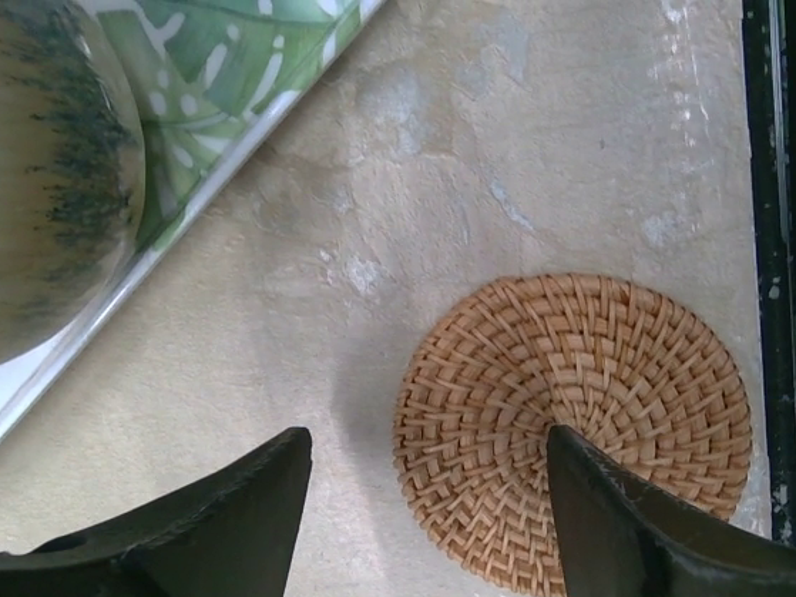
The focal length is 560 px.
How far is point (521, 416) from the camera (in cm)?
15.3
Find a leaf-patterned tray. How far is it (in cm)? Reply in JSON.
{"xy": [218, 70], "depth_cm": 14.0}
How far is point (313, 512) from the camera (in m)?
0.172
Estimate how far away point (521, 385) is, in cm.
15.1
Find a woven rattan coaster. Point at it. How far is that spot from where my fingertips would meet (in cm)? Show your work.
Where the fingertips would meet: at (427, 440), depth ≈ 14.8 cm
Woven rattan coaster: at (595, 355), depth ≈ 14.7 cm
Forward = object depth - fingertip depth = 14.7 - 14.8 = -0.1 cm
Right of the fingertips ≈ 4.5 cm
Down from the fingertips ≈ -2.3 cm
Straight-line distance = √(forward² + right² + down²) = √((-0.1)² + 4.5² + (-2.3)²) = 5.1 cm
